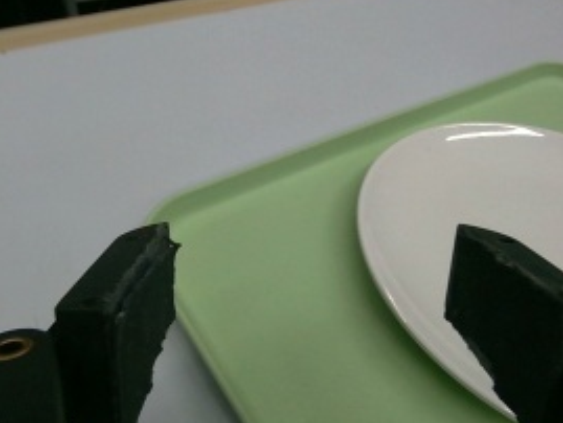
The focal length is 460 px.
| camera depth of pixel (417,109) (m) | 0.314 |
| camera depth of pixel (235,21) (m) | 0.421 |
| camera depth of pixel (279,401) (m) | 0.178 |
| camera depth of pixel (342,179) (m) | 0.275 |
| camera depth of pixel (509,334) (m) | 0.082 |
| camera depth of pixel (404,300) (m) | 0.212 |
